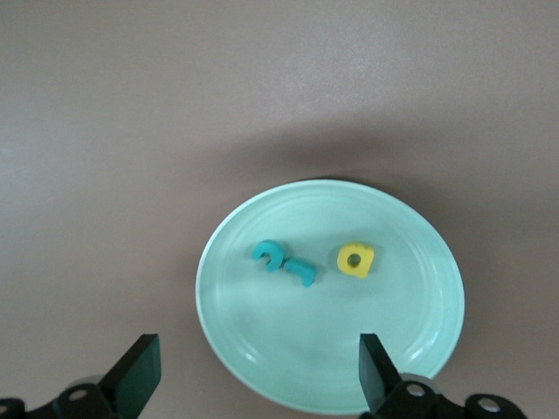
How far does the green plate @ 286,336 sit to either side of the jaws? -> right 0.013 m
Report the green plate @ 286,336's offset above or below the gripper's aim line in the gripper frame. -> down 0.048 m
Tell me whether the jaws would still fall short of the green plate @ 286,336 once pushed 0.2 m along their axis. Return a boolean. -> false
